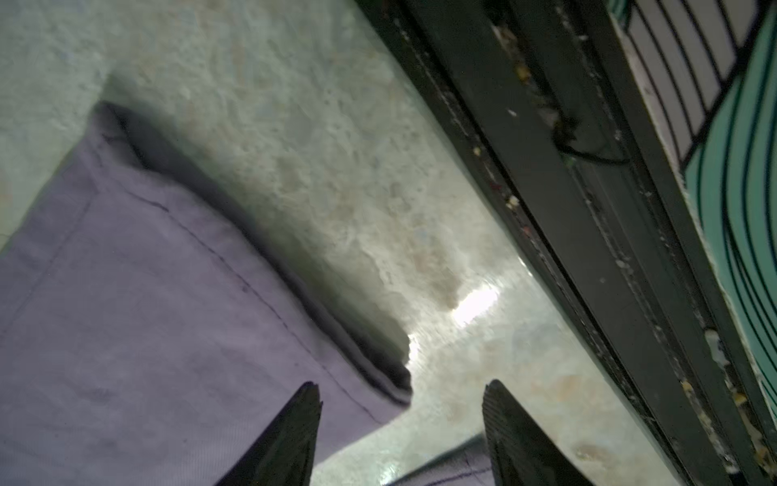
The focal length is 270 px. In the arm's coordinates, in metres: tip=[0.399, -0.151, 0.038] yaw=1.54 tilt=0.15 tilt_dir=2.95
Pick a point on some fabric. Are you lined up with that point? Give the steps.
Fabric: pixel (163, 341)
Spot straight below the gripper: (392, 341)
Error right in the picture: about -0.099 m
Error up in the picture: about 0.003 m
Picture right, in the arm's axes = (cos(yaw), sin(yaw)) = (cos(1.54), sin(1.54)) = (0.031, 1.000)
Picture up, in the arm's axes = (-sin(yaw), cos(yaw)) = (-1.000, 0.031)
Move = error right * picture right + error up * picture up = -0.099 * (0.031, 1.000) + 0.003 * (-1.000, 0.031) = (-0.006, -0.099) m
Goal = tip + move = (0.399, -0.151) + (-0.006, -0.099) = (0.393, -0.250) m
Length of the move = sqrt((-0.006)^2 + (-0.099)^2) = 0.099 m
Lined up (within 0.02 m)? 0.099 >= 0.02, so no
